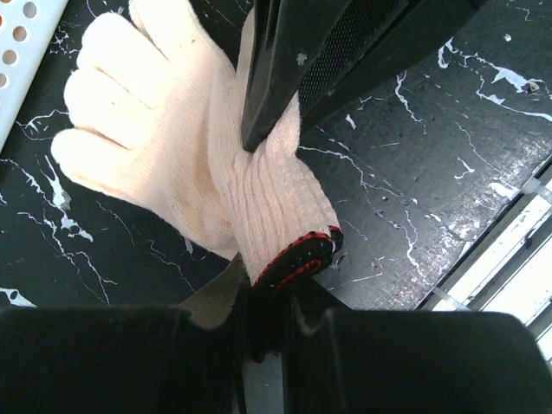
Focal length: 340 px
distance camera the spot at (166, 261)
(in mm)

207

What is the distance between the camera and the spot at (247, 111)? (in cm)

12.9

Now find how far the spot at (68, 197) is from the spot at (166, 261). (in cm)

7.9

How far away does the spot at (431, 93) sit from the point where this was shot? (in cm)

18.0

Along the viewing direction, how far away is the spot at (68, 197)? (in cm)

21.6

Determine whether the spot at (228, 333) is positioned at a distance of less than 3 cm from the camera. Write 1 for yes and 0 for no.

0

